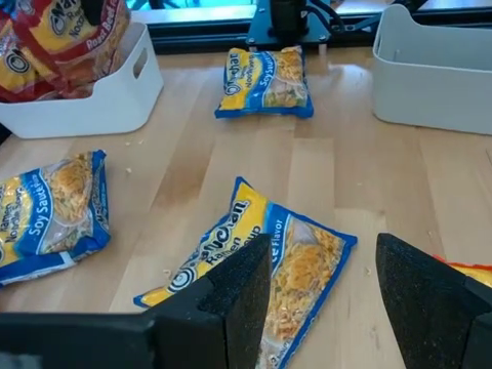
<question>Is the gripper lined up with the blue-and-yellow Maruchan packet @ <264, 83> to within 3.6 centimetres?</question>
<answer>No.</answer>
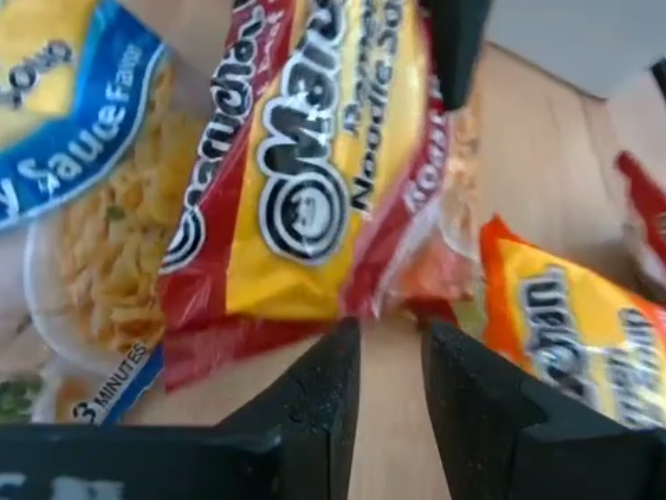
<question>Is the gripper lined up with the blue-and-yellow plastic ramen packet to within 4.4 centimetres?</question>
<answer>No.</answer>
